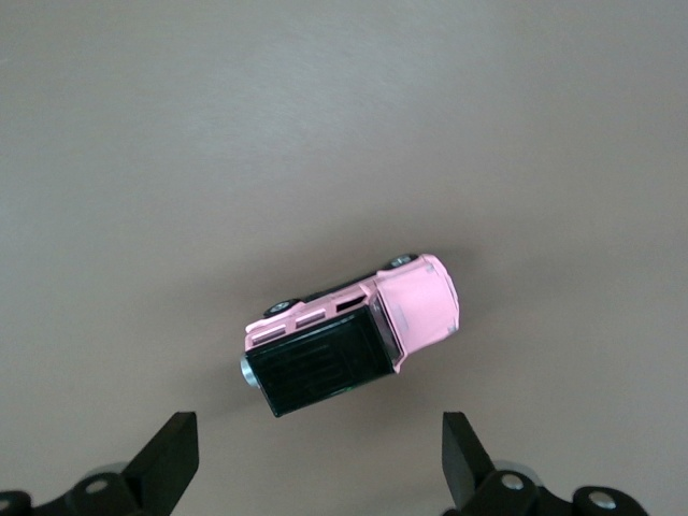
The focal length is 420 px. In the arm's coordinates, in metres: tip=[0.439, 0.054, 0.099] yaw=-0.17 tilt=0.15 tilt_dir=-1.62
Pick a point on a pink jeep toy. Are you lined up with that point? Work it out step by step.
Pink jeep toy: pixel (318, 344)
Where the gripper would land: (325, 352)
Offset right in the picture ≈ -0.004 m
Offset up in the picture ≈ 0.005 m
Picture right, in the arm's axes = (cos(yaw), sin(yaw)) = (cos(-0.17), sin(-0.17)) = (0.986, -0.169)
Picture up, in the arm's axes = (-sin(yaw), cos(yaw)) = (0.169, 0.986)
Move = offset right × picture right + offset up × picture up = -0.004 × (0.986, -0.169) + 0.005 × (0.169, 0.986) = (-0.003, 0.006) m
Goal = tip + move = (0.439, 0.054) + (-0.003, 0.006) = (0.436, 0.060) m
Length of the move = √((-0.003)² + 0.006²) = 0.007 m
Lined up (within 0.02 m)? 0.007 < 0.02, so yes
